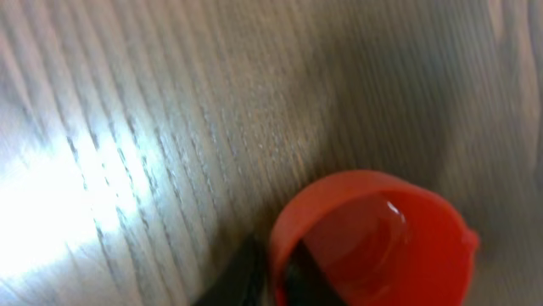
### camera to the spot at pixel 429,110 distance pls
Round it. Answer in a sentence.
The camera is separated from the spot at pixel 429,110 by 12 cm.

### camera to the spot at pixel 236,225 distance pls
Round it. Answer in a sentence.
The camera is separated from the spot at pixel 236,225 by 11 cm.

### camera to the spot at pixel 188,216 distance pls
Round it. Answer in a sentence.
The camera is separated from the spot at pixel 188,216 by 10 cm.

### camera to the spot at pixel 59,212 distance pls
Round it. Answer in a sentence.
The camera is separated from the spot at pixel 59,212 by 10 cm.

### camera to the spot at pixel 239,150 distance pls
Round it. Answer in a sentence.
The camera is separated from the spot at pixel 239,150 by 10 cm.

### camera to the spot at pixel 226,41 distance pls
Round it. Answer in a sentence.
The camera is separated from the spot at pixel 226,41 by 10 cm.

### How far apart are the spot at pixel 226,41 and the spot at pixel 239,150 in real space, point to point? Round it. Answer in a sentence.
The 3D distance between the spot at pixel 226,41 and the spot at pixel 239,150 comes to 4 cm.

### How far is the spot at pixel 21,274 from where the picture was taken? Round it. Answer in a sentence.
From where the picture was taken, the spot at pixel 21,274 is about 10 cm away.

